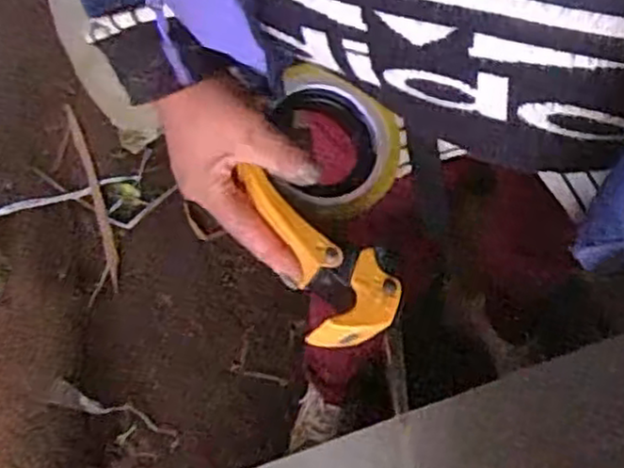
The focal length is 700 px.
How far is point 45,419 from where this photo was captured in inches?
46.27

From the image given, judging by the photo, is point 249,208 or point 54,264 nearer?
point 249,208

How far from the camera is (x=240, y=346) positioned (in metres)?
1.266

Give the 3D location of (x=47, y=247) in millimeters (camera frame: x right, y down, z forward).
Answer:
(-487, 19, 1319)

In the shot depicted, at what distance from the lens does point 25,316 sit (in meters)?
1.256

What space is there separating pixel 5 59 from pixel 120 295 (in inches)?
29.25

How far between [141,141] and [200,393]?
1.772 feet

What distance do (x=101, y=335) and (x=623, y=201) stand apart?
114.9 centimetres

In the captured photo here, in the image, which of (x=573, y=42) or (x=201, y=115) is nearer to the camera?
(x=573, y=42)

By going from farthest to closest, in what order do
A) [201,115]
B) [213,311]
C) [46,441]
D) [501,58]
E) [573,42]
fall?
[213,311] → [46,441] → [201,115] → [501,58] → [573,42]

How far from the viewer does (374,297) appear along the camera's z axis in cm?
40.6

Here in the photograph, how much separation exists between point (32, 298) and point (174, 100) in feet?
3.220

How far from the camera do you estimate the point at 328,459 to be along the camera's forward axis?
1.637 feet

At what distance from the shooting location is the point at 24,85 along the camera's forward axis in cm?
168.2

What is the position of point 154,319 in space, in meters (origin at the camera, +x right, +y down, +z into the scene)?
(-0.276, 0.146, 1.270)

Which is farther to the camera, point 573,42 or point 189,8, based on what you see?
point 189,8

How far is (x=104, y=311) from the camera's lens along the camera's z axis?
1278 millimetres

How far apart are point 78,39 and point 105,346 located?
615mm

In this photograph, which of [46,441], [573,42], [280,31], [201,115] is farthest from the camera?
[46,441]

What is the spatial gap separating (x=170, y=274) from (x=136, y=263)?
78mm

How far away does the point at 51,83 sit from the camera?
1.731 m

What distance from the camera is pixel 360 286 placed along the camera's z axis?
406 millimetres

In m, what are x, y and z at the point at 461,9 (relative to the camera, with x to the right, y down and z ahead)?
(0.047, -0.071, 0.214)
